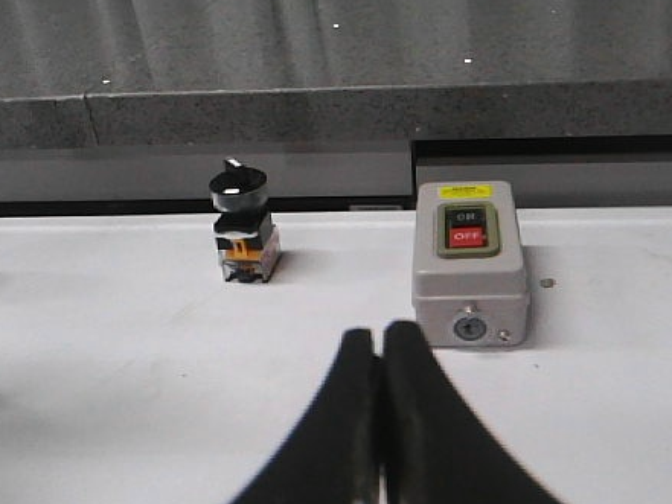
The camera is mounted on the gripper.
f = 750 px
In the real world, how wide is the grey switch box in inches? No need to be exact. about 2 in
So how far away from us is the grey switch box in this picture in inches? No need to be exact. about 15 in
